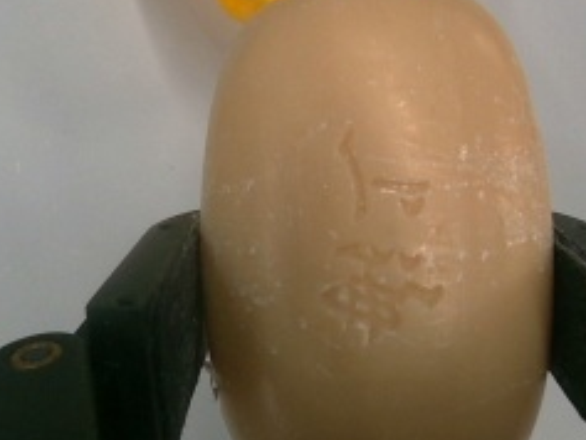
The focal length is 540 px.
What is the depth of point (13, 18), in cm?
18.9
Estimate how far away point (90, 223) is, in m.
0.179
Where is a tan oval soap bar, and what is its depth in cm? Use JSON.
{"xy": [379, 208], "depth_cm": 7.5}
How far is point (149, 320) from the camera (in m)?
0.067
